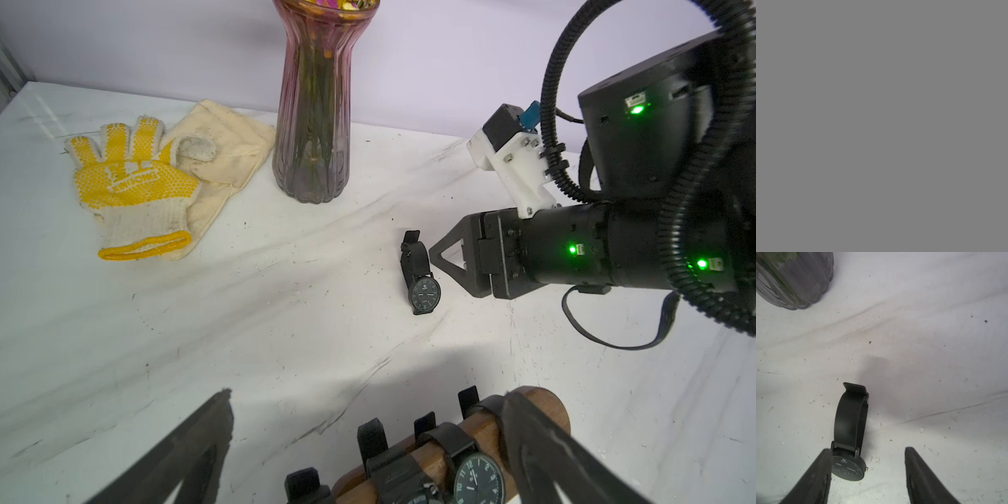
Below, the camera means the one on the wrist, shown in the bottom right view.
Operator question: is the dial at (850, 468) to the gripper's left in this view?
yes
